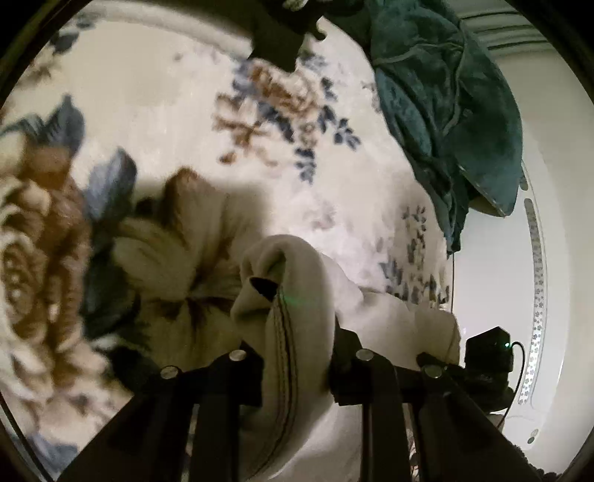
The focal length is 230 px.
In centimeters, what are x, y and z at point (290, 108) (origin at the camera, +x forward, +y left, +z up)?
(19.4, 1.0, 14.0)

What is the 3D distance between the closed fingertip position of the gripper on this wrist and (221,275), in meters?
0.06

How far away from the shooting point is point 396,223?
1.013 ft

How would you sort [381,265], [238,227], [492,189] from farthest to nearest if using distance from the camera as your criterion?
1. [492,189]
2. [381,265]
3. [238,227]

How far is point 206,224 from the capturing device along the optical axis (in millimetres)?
136

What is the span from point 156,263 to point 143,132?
3.34 inches

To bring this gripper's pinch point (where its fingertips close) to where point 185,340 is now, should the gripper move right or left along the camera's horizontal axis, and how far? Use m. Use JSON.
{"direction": "left", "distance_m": 0.068}

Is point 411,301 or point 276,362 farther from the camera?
point 411,301

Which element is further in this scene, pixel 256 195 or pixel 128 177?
pixel 256 195

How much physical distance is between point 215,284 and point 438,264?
1.571 ft

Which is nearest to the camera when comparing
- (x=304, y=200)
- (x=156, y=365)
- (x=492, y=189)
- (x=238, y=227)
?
(x=156, y=365)

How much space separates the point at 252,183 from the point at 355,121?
198 mm

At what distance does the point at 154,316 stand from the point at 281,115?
0.631 ft

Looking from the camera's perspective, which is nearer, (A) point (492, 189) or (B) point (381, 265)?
(B) point (381, 265)

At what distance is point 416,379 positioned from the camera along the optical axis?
0.07 metres

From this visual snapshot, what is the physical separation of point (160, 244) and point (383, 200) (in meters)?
0.27

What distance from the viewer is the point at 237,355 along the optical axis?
0.08 meters

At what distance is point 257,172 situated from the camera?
0.544 ft

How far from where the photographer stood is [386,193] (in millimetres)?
298

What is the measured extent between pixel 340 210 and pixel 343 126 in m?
0.12

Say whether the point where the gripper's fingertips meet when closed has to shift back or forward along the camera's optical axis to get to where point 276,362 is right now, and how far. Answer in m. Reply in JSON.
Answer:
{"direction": "back", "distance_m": 0.052}

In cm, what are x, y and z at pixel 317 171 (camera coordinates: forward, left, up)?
(21.0, -1.6, 7.7)

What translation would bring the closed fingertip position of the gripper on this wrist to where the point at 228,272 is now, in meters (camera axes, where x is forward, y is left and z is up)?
(0.012, 0.046, 0.021)

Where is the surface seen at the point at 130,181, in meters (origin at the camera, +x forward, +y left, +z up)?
(0.103, 0.100, 0.041)

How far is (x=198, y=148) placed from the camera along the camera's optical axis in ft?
0.44

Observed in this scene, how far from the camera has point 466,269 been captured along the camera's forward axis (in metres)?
0.59

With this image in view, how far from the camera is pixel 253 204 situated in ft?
0.53
